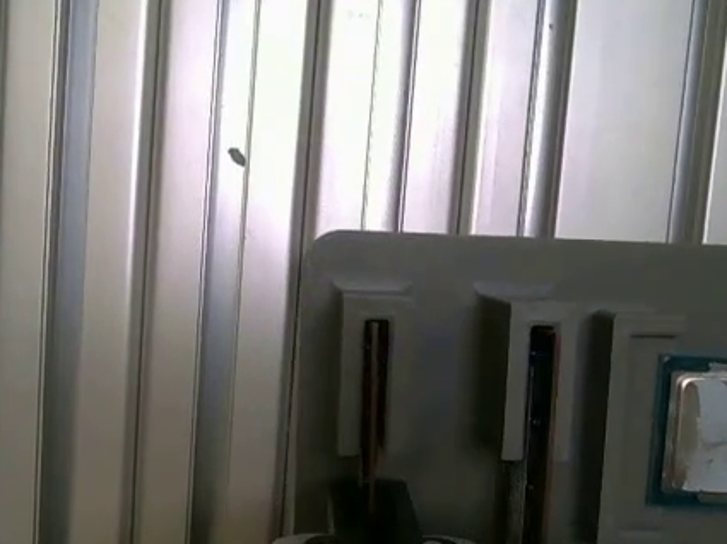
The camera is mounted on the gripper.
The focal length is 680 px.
Less than 8.8 centimetres between the lens and point (320, 447)?
Nope.

how far away is point (635, 159) from the camera in this shot
18.0 centimetres.

Find the depth of point (368, 21).
17.4 centimetres.

How far off is point (105, 370) from whoever took this picture?
16.9 centimetres.

Point (368, 21) is how far from point (635, 159)?
7.7 centimetres.

